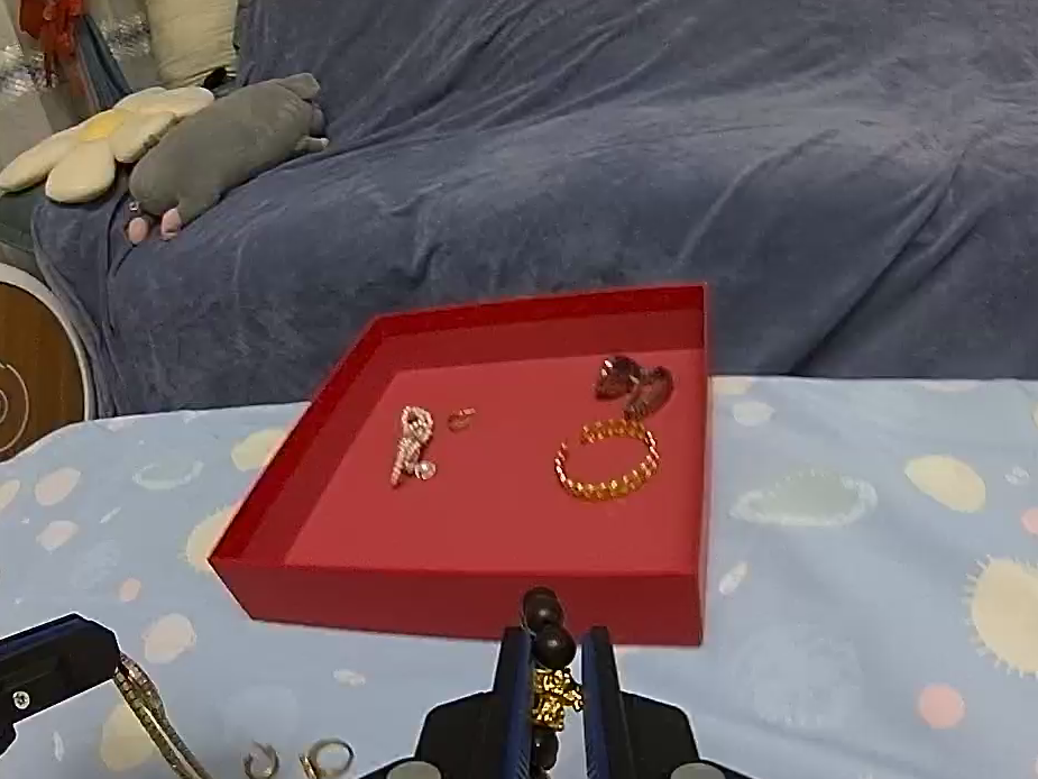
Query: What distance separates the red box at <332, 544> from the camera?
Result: Looks like 38.4 cm.
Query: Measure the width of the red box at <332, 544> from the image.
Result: It measures about 25.0 cm.
